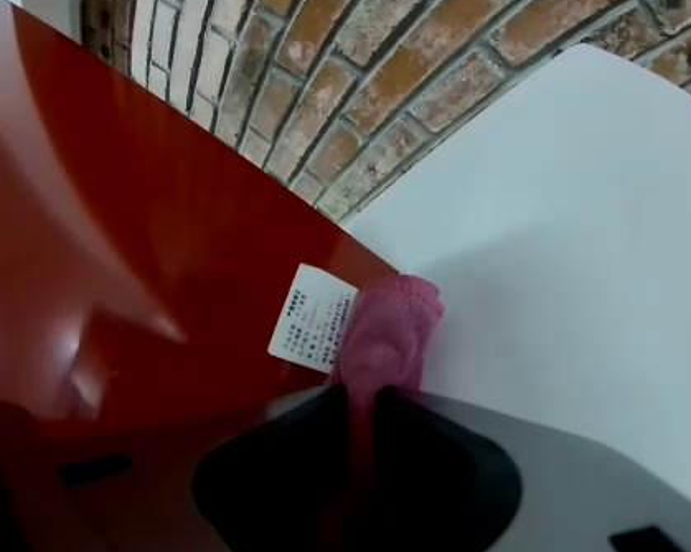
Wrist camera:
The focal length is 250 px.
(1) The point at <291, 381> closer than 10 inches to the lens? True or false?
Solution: True
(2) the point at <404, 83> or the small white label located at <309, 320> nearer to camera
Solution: That would be the small white label located at <309, 320>.
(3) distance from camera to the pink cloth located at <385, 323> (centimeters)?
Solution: 10.6 centimeters or so.
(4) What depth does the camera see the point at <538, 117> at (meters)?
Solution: The point at <538, 117> sits about 0.159 meters away.
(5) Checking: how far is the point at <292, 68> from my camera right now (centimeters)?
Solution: Its depth is about 26.9 centimeters.
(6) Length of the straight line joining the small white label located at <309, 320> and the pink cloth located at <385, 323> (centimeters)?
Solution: Approximately 4.0 centimeters.
